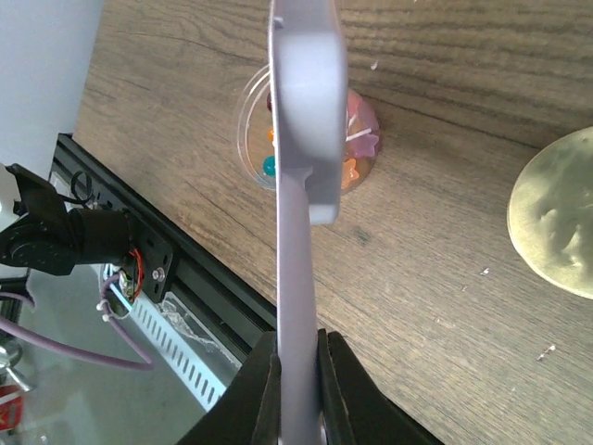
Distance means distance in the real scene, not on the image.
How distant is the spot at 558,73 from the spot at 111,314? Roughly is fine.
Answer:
Around 495 mm.
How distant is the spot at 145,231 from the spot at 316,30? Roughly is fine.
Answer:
Around 349 mm.
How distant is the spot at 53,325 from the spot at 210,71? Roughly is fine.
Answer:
Around 496 mm.
